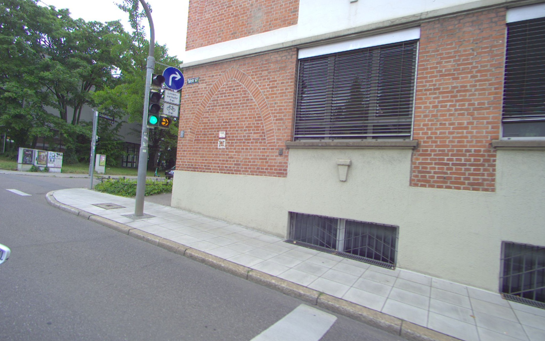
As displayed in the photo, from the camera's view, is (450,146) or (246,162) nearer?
(450,146)

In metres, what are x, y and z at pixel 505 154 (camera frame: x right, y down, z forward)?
(3.77, -0.25, 4.54)

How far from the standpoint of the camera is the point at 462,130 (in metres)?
4.89

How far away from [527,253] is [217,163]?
21.8 ft

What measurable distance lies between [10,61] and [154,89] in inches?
986

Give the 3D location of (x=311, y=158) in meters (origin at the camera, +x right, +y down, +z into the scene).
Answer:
(0.87, -0.26, 6.29)

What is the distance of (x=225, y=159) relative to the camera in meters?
7.63

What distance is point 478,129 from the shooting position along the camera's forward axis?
4785 millimetres

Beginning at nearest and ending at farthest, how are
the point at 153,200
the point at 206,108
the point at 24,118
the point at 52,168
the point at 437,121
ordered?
the point at 437,121 < the point at 206,108 < the point at 153,200 < the point at 52,168 < the point at 24,118

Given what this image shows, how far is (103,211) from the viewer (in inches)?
286

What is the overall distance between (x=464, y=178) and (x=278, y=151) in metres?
3.78

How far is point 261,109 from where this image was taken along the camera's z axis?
23.4 ft

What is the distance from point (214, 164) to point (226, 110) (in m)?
1.46

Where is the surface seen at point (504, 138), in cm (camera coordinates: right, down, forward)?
(392, -52, 475)

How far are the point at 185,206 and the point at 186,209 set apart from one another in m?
0.11

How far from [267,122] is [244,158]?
1085mm

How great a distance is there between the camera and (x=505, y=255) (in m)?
4.63

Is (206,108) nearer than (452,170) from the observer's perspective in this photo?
No

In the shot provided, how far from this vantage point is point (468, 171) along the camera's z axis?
4797 millimetres

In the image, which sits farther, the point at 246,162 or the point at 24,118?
the point at 24,118

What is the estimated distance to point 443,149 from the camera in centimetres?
504

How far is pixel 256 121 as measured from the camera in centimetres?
716

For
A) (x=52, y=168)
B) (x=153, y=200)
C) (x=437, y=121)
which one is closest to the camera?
(x=437, y=121)
